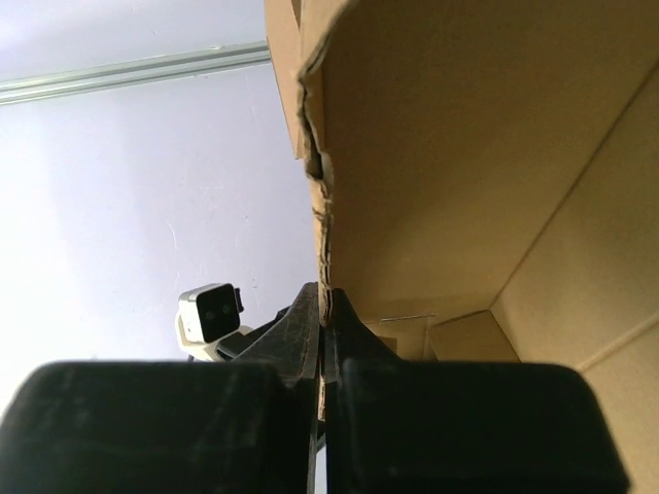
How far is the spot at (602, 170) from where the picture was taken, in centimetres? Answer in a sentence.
From the lens, the spot at (602, 170) is about 12.8 cm away.
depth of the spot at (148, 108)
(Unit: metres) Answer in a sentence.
The spot at (148, 108) sits 0.737 m from the camera.
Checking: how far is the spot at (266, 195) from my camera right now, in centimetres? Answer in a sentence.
The estimated depth of the spot at (266, 195) from the camera is 75.3 cm.
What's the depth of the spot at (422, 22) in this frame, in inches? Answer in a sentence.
The depth of the spot at (422, 22) is 3.4 in.
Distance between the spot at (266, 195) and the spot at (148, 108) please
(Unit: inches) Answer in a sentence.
The distance from the spot at (266, 195) to the spot at (148, 108) is 10.5 in.
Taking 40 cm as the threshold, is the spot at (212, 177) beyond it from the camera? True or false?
true
